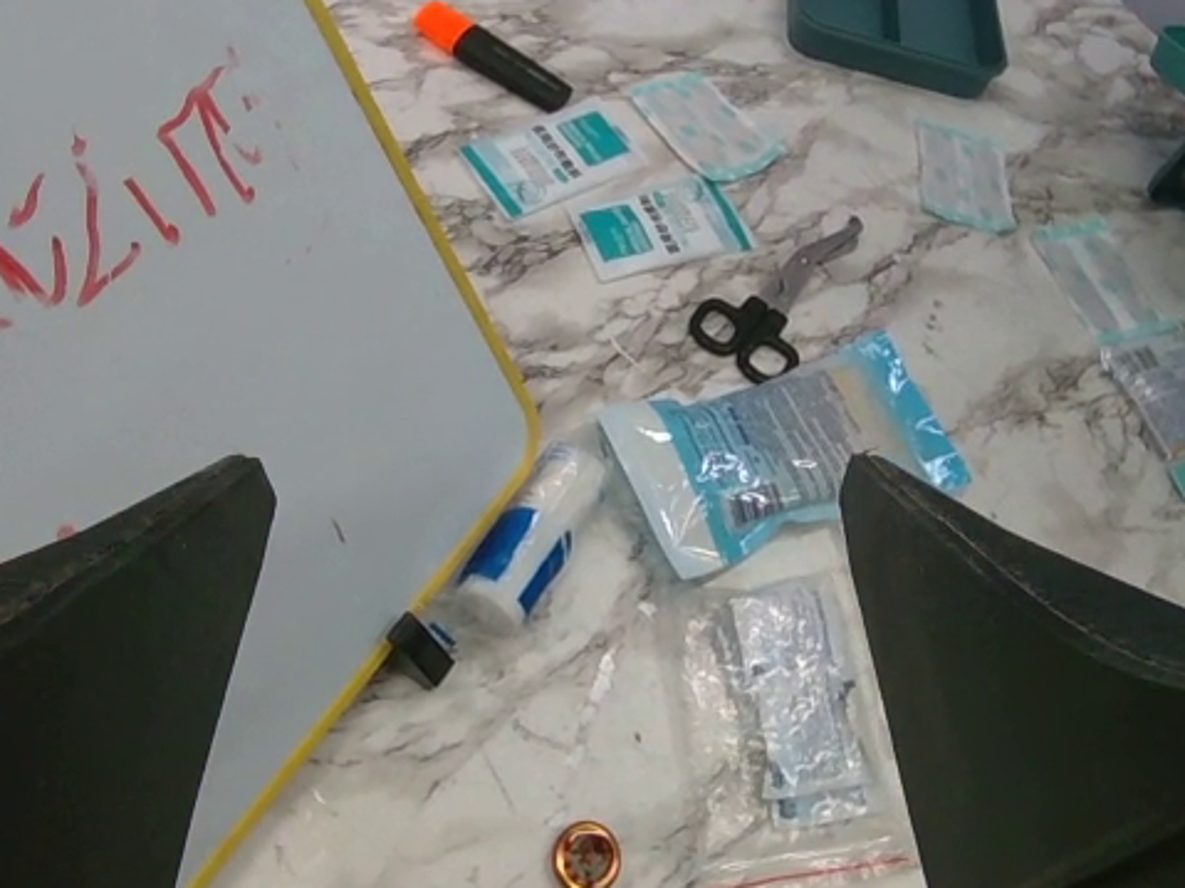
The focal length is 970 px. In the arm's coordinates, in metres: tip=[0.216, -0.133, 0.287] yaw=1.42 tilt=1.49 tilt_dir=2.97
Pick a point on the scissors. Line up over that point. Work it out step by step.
Scissors: pixel (748, 330)
Going straight down, the gripper lands at: (440, 808)
Offset right in the image ≈ 0.143 m
Offset up in the image ≈ 0.240 m
Image right, in the arm's axes = (cos(yaw), sin(yaw)) = (cos(1.42), sin(1.42)) = (0.150, 0.989)
Image up, in the arm's axes = (-sin(yaw), cos(yaw)) = (-0.989, 0.150)
Move = offset right × image right + offset up × image up = 0.143 × (0.150, 0.989) + 0.240 × (-0.989, 0.150) = (-0.216, 0.177) m
Goal = tip + move = (0.216, -0.133) + (-0.216, 0.177) = (0.000, 0.044) m
Distance to move = √((-0.216)² + 0.177²) = 0.279 m
Lined up before moving (within 0.02 m)? 0.279 ≥ 0.02, so no
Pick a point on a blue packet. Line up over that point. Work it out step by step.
Blue packet: pixel (726, 468)
Going straight down, the gripper lands at: (440, 808)
Offset right in the image ≈ 0.117 m
Offset up in the image ≈ 0.146 m
Image right, in the arm's axes = (cos(yaw), sin(yaw)) = (cos(1.42), sin(1.42)) = (0.150, 0.989)
Image up, in the arm's axes = (-sin(yaw), cos(yaw)) = (-0.989, 0.150)
Move = offset right × image right + offset up × image up = 0.117 × (0.150, 0.989) + 0.146 × (-0.989, 0.150) = (-0.127, 0.138) m
Goal = tip + move = (0.216, -0.133) + (-0.127, 0.138) = (0.089, 0.005) m
Distance to move = √((-0.127)² + 0.138²) = 0.188 m
Lined up before moving (within 0.02 m)? 0.188 ≥ 0.02, so no
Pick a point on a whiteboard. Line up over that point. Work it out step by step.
Whiteboard: pixel (122, 243)
Going straight down, the gripper lands at: (440, 808)
Offset right in the image ≈ -0.113 m
Offset up in the image ≈ 0.117 m
Image right, in the arm's axes = (cos(yaw), sin(yaw)) = (cos(1.42), sin(1.42)) = (0.150, 0.989)
Image up, in the arm's axes = (-sin(yaw), cos(yaw)) = (-0.989, 0.150)
Move = offset right × image right + offset up × image up = -0.113 × (0.150, 0.989) + 0.117 × (-0.989, 0.150) = (-0.133, -0.094) m
Goal = tip + move = (0.216, -0.133) + (-0.133, -0.094) = (0.083, -0.227) m
Distance to move = √((-0.133)² + (-0.094)²) = 0.163 m
Lined up before moving (within 0.02 m)? 0.163 ≥ 0.02, so no
